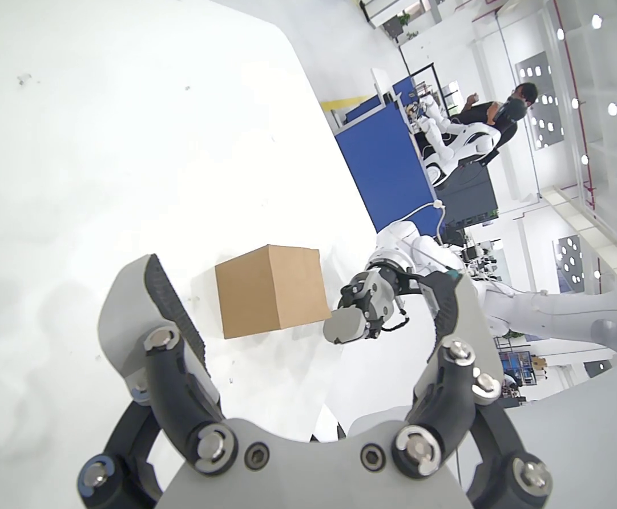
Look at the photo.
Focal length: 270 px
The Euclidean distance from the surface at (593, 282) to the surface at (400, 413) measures 751.7 cm.
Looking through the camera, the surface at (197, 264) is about 28.4 cm away.
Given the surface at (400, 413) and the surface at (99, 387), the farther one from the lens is the surface at (400, 413).
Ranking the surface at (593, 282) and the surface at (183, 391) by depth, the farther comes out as the surface at (593, 282).
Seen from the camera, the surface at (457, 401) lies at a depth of 6.7 cm.
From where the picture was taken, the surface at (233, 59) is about 43.9 cm away.
